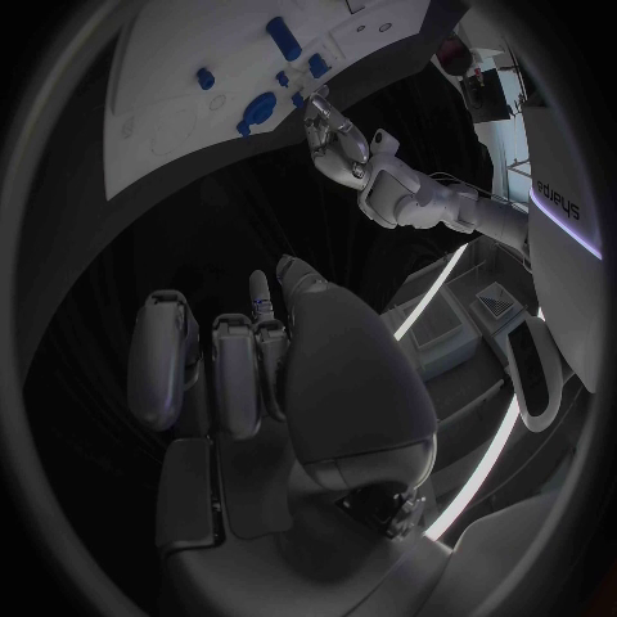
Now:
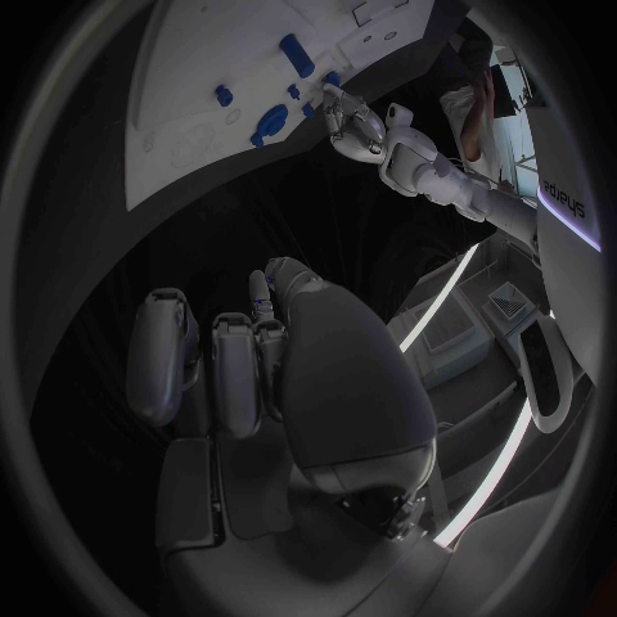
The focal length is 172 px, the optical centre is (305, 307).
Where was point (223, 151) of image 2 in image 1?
[207, 138]
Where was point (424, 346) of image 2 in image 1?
[412, 342]
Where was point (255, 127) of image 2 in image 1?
[241, 115]
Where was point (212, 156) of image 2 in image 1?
[196, 143]
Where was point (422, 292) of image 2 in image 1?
[410, 289]
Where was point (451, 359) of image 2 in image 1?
[439, 356]
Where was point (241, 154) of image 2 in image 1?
[226, 143]
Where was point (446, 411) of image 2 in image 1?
[434, 407]
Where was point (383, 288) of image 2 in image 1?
[372, 284]
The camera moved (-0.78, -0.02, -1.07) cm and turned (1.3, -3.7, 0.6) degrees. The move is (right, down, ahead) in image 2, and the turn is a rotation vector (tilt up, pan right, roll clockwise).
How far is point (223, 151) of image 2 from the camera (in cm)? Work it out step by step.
In image 1: (207, 138)
Lens distortion: too large to triangulate
Depth ≈ 22.4 cm
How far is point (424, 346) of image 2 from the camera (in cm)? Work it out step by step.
In image 1: (412, 342)
Lens distortion: too large to triangulate
Depth ≈ 203.1 cm
